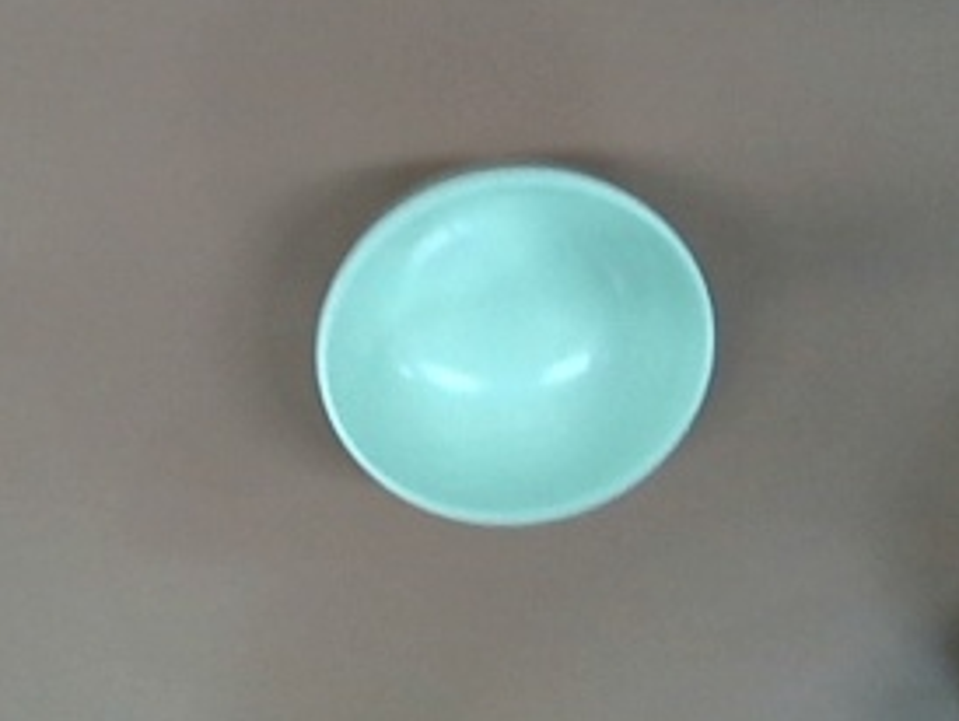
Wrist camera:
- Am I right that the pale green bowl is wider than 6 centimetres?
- yep
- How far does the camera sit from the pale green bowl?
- about 50.5 centimetres
